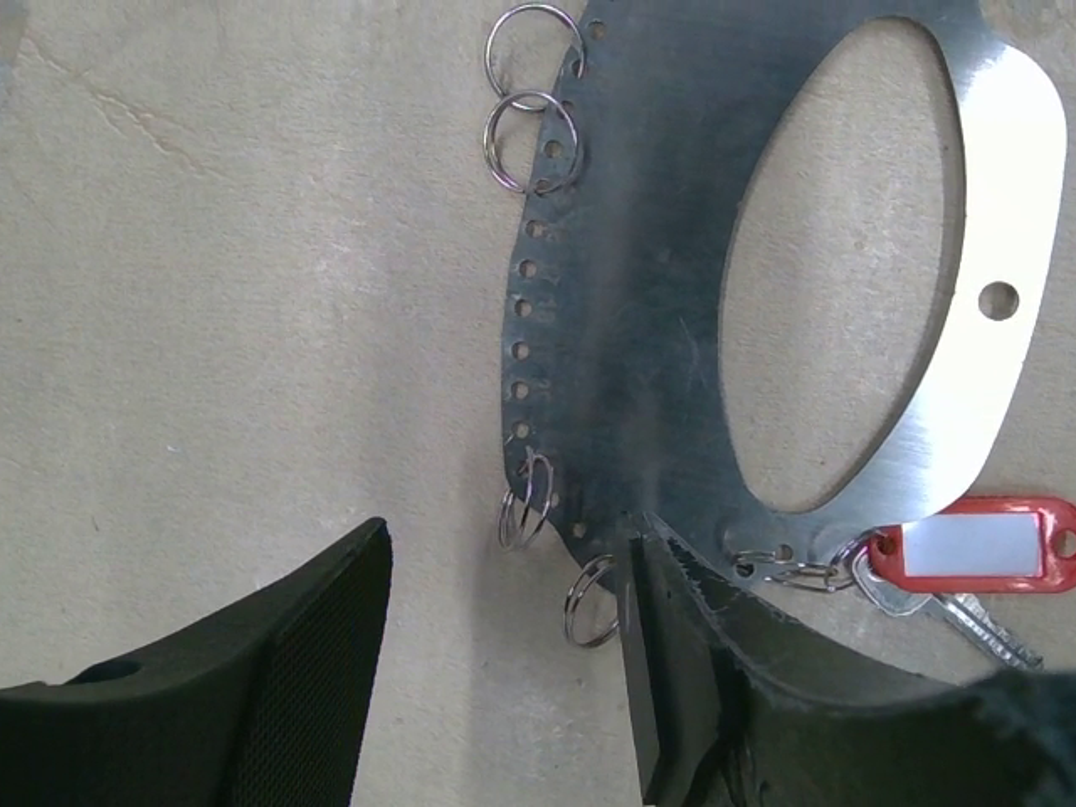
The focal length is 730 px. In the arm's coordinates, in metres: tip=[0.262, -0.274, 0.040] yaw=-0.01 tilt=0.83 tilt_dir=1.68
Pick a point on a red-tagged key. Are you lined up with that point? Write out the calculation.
Red-tagged key: pixel (1002, 545)
Going straight down, the gripper lands at: (532, 505)
Error right in the picture ≈ 0.110 m
Error up in the picture ≈ -0.006 m
Picture right, in the arm's axes = (cos(yaw), sin(yaw)) = (cos(-0.01), sin(-0.01)) = (1.000, -0.010)
Picture up, in the arm's axes = (-sin(yaw), cos(yaw)) = (0.010, 1.000)
Move = error right · picture right + error up · picture up = 0.110 · (1.000, -0.010) + (-0.006) · (0.010, 1.000) = (0.110, -0.007) m
Target = tip + move = (0.262, -0.274) + (0.110, -0.007) = (0.372, -0.281) m
Length of the move = √(0.110² + (-0.007)²) = 0.110 m
Lined up (within 0.02 m)? 0.110 ≥ 0.02, so no
